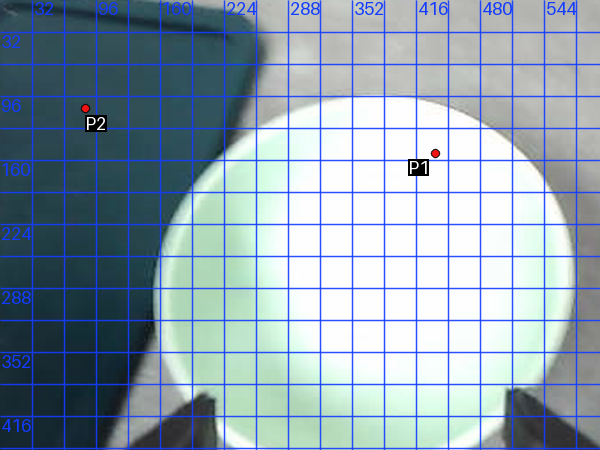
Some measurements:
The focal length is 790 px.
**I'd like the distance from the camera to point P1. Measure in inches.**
12.1 inches.

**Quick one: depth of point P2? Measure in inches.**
15.0 inches.

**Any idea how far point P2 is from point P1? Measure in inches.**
6.8 inches.

